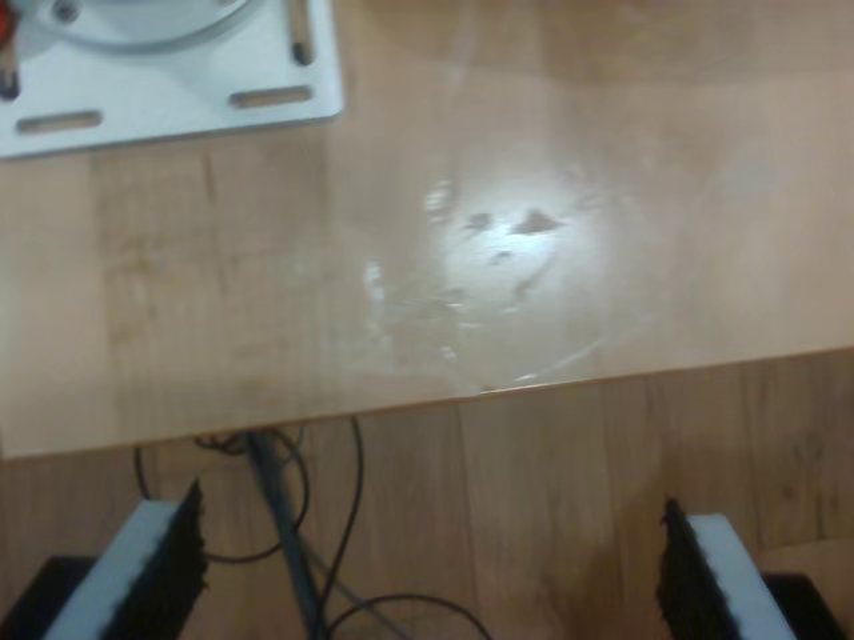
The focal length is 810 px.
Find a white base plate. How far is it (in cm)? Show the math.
Location: (147, 96)
Opposite edges: (21, 87), (335, 49)
Size in pixels = sqrt((335 - 21)^2 + (87 - 49)^2) = 316 px
Actual size: about 11.1 cm
Distance from the camera = focal length * actual size / size in pixels = 810 * 11.1 / 316 = 28.5 cm
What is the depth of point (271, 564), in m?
1.051
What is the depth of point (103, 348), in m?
0.298
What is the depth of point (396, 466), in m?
1.064
